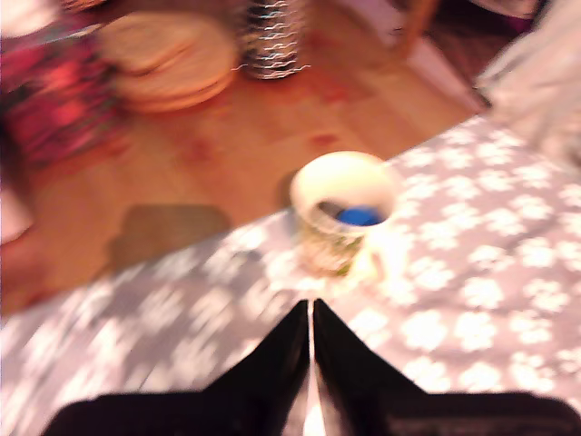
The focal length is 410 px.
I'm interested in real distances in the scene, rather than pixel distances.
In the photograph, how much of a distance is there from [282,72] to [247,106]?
69 mm

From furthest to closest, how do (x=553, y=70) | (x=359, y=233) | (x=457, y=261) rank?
1. (x=553, y=70)
2. (x=457, y=261)
3. (x=359, y=233)

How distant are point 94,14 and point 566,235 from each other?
0.676 m

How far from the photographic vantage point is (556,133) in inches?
23.63

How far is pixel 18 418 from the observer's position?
10.80 inches

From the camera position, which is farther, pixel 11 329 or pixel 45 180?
pixel 45 180

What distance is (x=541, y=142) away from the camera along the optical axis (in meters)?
0.617

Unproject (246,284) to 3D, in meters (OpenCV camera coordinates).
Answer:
(-0.040, 0.053, 0.345)

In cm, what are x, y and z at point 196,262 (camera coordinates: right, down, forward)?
(-8.4, 3.5, 35.6)

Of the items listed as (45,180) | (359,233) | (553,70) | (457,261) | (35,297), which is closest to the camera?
(359,233)

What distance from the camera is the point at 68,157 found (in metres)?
0.427

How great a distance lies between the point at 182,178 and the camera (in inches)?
16.61

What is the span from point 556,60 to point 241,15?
43.0 cm

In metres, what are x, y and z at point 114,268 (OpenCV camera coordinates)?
(-0.153, 0.040, 0.352)

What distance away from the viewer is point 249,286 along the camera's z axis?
34.4cm

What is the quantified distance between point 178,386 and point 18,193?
24.9 cm

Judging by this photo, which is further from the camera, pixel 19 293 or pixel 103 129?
pixel 103 129

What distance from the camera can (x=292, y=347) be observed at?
95mm

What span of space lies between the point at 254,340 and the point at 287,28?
368mm

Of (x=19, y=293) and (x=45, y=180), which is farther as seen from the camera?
(x=45, y=180)

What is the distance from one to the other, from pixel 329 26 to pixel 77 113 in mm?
407

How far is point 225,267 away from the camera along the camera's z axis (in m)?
0.354

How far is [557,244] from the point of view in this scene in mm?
393
